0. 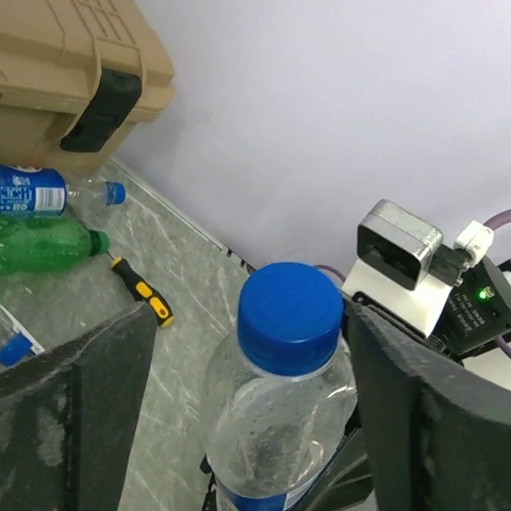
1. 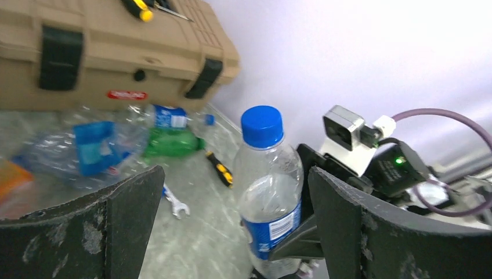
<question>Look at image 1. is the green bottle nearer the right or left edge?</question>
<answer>Left.</answer>
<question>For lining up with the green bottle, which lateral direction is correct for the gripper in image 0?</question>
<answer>Left.</answer>
